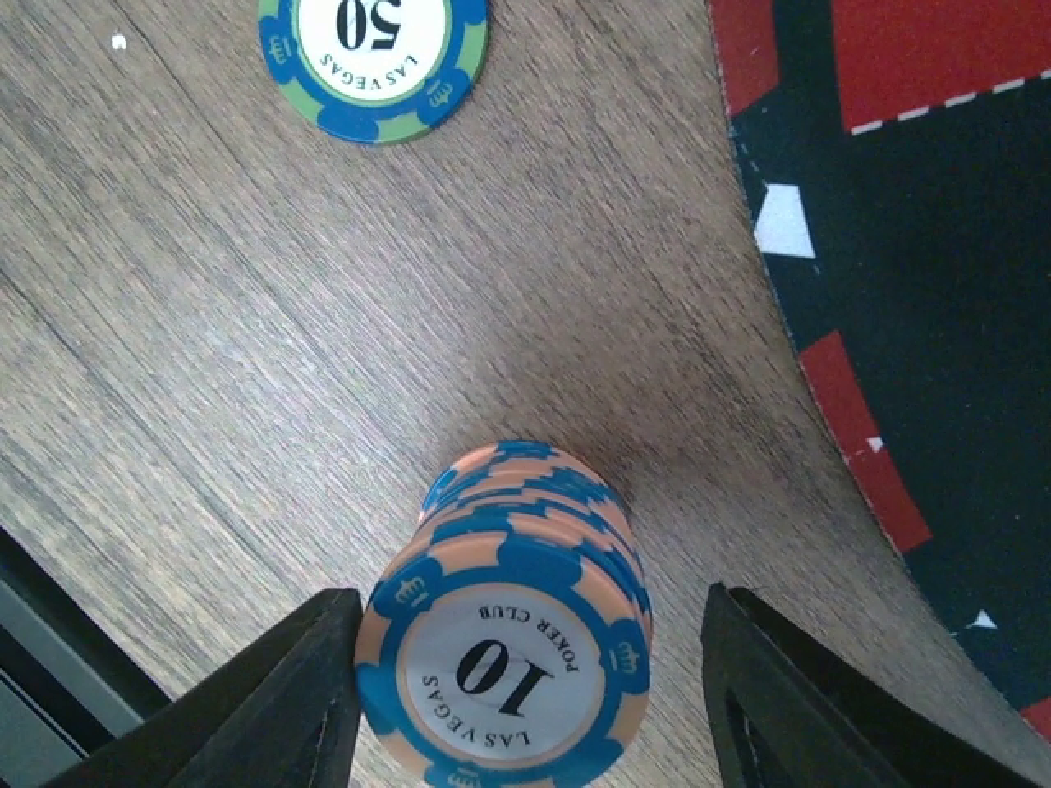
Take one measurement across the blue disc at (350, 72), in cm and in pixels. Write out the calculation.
True size ≈ 3.6 cm
Edges: (271, 72), (477, 72)
Size in the image = 477 - 271 = 206 px
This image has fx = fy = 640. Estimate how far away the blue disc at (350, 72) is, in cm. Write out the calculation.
Distance = focal length · true size / size in the image = 640 · 3.6 / 206 = 11.2 cm
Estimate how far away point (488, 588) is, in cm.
8.2
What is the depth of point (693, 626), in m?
0.13
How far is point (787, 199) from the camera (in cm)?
11.0
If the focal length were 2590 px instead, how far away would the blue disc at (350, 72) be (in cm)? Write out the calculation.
Distance = focal length · true size / size in the image = 2590 · 3.6 / 206 = 45.3 cm
